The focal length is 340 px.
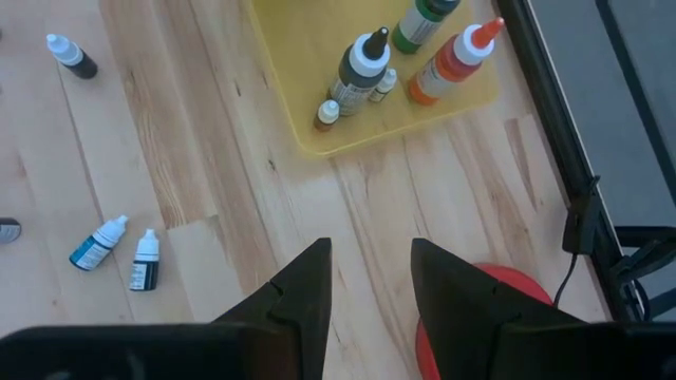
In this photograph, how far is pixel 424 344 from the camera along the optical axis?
313 mm

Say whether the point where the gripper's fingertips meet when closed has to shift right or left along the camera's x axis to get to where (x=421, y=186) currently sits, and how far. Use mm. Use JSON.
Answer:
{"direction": "right", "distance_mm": 72}

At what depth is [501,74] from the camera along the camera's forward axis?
380 millimetres

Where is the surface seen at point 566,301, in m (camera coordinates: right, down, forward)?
(0.240, 0.116, 0.359)

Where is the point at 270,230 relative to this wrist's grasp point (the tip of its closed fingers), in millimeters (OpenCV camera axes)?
(-72, 17, 199)

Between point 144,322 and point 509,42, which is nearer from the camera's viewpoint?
point 144,322

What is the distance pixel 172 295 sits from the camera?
0.285 metres

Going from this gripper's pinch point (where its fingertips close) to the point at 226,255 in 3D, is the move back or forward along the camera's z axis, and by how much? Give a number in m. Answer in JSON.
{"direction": "forward", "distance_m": 0.189}

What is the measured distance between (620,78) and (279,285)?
1.975 meters

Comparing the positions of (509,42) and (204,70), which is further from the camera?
(509,42)

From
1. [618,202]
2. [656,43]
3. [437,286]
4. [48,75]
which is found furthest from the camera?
[656,43]

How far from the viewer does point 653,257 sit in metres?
0.350

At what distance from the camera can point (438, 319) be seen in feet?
0.272

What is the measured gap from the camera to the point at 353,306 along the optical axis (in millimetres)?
315

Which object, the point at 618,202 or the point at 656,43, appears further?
the point at 656,43

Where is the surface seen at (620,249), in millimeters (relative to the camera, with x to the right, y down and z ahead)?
(301, 62, 363)

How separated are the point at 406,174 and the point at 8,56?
35.8 cm

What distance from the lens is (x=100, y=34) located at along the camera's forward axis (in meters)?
0.298

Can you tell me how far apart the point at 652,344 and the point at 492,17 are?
0.436 metres

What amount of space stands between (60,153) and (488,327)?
0.344 metres

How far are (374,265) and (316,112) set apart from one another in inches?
6.16

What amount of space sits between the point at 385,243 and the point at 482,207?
0.113 metres

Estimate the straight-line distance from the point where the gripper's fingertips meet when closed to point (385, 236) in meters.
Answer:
0.224

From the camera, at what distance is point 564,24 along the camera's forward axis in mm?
1472

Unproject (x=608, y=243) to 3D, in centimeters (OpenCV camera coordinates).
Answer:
(28.7, 5.5, 36.1)

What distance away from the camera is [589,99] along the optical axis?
4.751 feet

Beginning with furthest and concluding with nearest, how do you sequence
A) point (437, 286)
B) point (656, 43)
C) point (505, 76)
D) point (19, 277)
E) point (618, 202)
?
point (656, 43) > point (618, 202) > point (505, 76) > point (19, 277) > point (437, 286)
